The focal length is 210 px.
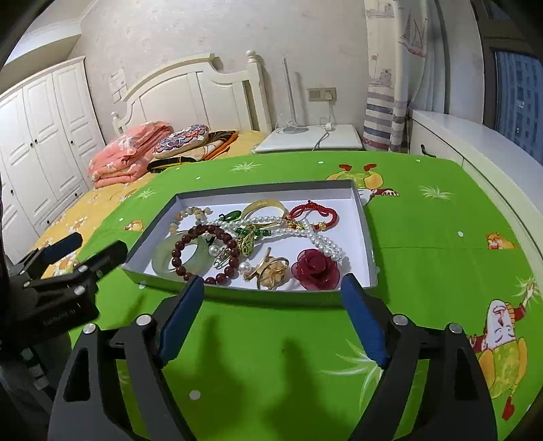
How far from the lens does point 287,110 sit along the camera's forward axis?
119.7 centimetres

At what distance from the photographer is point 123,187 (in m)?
1.09

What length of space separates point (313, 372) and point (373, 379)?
0.05 metres

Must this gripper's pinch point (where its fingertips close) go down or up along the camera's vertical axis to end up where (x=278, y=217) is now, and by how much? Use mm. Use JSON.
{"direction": "up", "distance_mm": 44}

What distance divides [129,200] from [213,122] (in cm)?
110.6

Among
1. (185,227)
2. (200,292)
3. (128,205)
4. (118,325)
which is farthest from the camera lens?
(128,205)

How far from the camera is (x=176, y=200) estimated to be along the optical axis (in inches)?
13.28

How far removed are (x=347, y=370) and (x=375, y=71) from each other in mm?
1067

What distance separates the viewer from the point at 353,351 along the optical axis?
0.14 metres

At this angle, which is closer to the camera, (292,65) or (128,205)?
(128,205)

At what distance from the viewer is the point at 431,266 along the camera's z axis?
6.90 inches

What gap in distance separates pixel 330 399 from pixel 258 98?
54.81 inches

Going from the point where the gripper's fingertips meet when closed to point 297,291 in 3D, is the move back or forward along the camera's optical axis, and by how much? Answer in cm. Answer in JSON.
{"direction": "forward", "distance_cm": 3.1}

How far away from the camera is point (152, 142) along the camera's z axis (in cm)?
123.3

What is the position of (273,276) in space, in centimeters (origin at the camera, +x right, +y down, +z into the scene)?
(0.0, 5.2, 20.1)

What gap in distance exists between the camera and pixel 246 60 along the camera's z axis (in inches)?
40.38

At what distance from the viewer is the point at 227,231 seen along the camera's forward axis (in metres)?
0.28

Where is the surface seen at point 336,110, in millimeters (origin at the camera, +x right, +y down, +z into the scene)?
(391, -706, 1122)

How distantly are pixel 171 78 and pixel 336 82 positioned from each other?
3.784 feet

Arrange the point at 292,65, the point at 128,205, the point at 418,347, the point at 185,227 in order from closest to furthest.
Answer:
the point at 418,347 < the point at 185,227 < the point at 128,205 < the point at 292,65

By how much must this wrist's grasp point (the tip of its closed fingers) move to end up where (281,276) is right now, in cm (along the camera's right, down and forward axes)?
(0.7, 1.4, 7.2)

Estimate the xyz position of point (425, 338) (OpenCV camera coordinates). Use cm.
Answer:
(6.0, 4.5, 5.7)

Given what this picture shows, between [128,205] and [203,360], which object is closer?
[203,360]

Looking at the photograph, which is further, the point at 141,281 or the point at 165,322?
the point at 141,281

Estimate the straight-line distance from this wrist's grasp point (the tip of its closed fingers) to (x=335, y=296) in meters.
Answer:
0.06

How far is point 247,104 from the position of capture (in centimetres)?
120.7

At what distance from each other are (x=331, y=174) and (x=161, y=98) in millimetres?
1600
